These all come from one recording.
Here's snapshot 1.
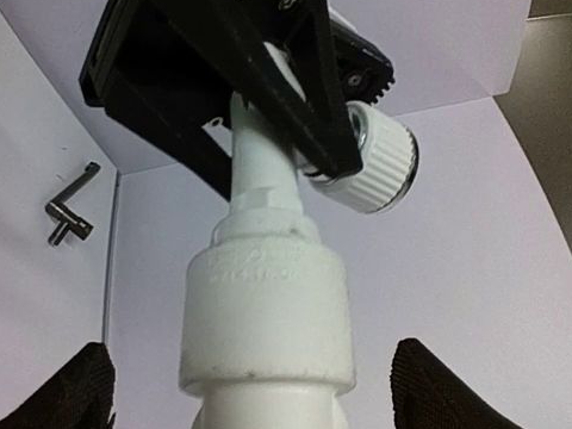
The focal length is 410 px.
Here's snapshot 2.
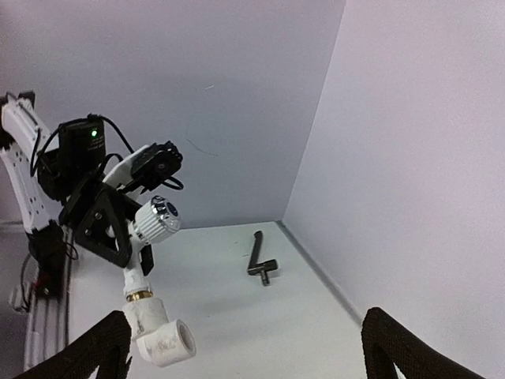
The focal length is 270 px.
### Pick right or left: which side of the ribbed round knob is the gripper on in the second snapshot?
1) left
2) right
2

